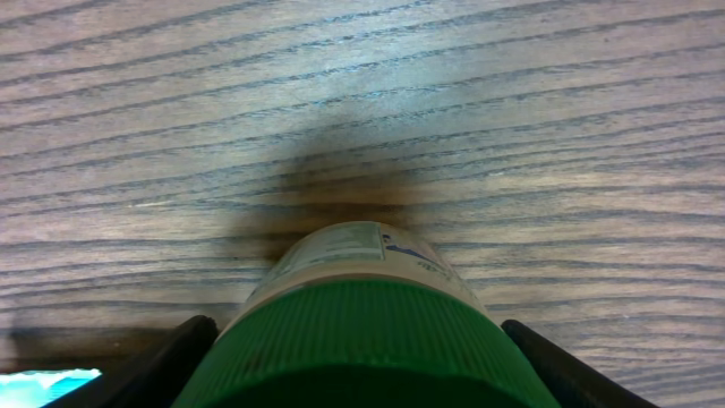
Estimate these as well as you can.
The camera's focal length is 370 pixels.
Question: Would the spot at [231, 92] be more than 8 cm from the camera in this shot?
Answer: yep

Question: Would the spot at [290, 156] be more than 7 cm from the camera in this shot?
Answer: yep

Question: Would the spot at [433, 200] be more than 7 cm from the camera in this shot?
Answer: yep

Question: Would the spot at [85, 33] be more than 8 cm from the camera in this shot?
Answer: yep

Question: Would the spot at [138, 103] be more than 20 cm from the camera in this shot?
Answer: nope

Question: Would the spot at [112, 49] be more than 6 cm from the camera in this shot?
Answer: yep

